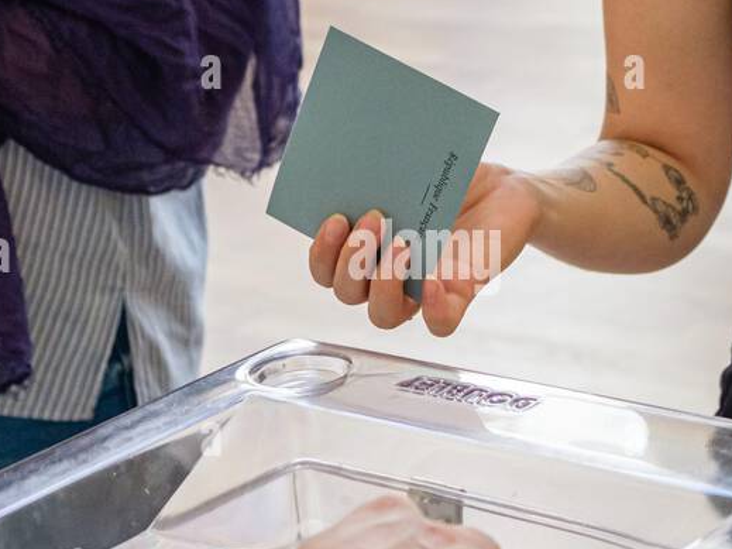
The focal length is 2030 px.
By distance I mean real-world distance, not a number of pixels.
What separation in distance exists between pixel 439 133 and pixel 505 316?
2.71m

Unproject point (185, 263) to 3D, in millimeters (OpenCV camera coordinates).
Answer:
(-157, -10, 1780)

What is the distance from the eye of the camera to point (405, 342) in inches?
143

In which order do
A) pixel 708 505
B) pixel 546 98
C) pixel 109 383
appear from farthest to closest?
pixel 546 98, pixel 109 383, pixel 708 505

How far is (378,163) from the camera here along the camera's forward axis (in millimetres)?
1144

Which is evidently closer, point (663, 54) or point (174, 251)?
point (663, 54)

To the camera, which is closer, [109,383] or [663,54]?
[663,54]

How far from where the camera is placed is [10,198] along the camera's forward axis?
1.71 m

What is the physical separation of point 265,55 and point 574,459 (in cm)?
77

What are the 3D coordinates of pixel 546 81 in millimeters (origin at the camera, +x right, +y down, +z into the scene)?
(437, -467, 4924)

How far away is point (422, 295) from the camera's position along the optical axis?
1.19 metres

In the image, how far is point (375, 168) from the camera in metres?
1.15

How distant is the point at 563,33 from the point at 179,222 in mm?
3621

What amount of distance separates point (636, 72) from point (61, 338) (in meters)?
0.56

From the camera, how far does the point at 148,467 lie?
1.17 meters

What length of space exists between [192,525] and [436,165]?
245mm

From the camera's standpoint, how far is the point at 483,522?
1.09 m

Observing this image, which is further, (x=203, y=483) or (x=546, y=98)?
(x=546, y=98)

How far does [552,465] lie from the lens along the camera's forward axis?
1.11 meters

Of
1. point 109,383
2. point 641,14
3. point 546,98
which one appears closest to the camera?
point 641,14

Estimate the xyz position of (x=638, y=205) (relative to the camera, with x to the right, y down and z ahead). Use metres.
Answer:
(0.19, -0.05, 1.42)

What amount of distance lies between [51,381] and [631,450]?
0.73 metres

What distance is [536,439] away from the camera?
1.13 metres
